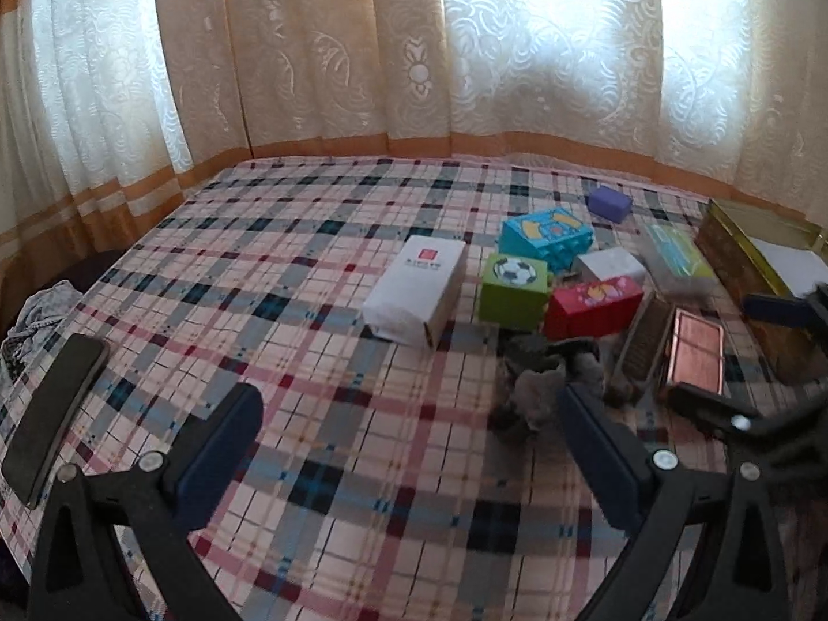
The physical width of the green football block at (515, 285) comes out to four centimetres.
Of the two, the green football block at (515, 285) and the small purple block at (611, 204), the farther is the small purple block.
